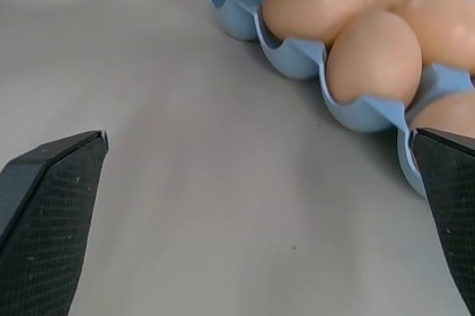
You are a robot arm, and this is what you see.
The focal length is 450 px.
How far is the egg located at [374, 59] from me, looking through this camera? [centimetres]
About 19.1 centimetres.
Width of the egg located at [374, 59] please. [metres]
About 0.041 metres.
